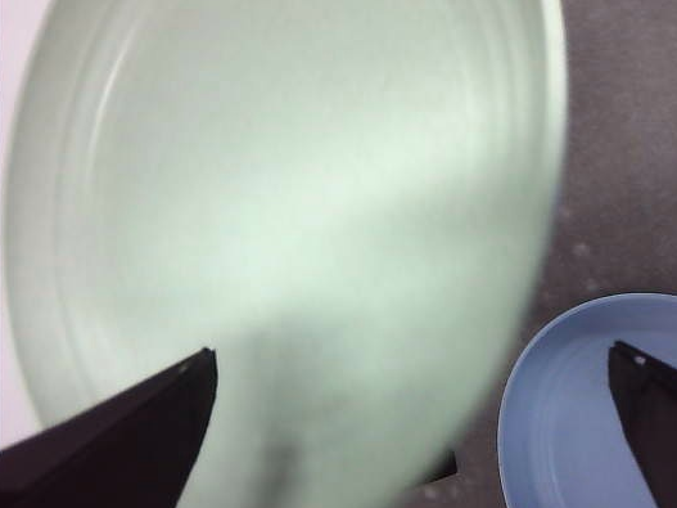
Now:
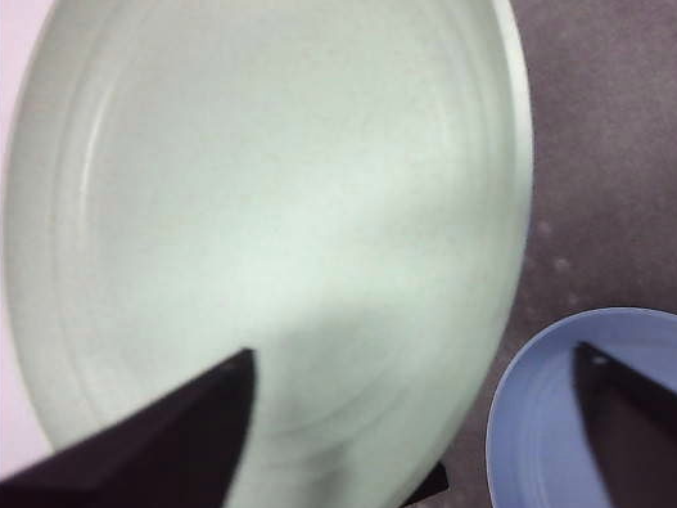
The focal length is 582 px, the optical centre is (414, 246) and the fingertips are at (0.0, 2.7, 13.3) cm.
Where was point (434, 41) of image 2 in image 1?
[465, 2]
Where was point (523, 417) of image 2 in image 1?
[536, 404]
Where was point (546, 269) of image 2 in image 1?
[565, 254]
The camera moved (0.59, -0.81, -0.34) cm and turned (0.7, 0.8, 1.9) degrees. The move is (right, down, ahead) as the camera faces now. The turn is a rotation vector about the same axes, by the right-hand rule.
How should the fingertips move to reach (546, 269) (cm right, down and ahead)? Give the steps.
In image 1: (565, 254)
Lens distortion: small
With the camera's turn undone = (565, 254) rotated by (-0.7, -0.8, -1.9) degrees = (557, 256)
Parallax in y = 256 - 269 = -13 px
Pixels from centre = 256 - 246 = 10 px
Depth = (focal length × move down - pixels from centre × move ahead) / parallax = (582 × (-0.81) - 10 × (-0.34)) / (-13) = (-471.42 - (-3.4)) / (-13) = -468.02 / (-13) = 36.0 cm
Right of the camera = (x - centre x) × depth / focal length = (546 - 414) × 36.0 / 582 = 8.2 cm
Down from the camera = (y - centre y) × depth / focal length = (269 - 246) × 36.0 / 582 = 1.4 cm
Offset = (right, down, depth) - fingertips = (8.2, 1.4, 36.0) - (0.0, 2.7, 13.3) = (8.2, -1.3, 22.7) cm
Between the fingers? no
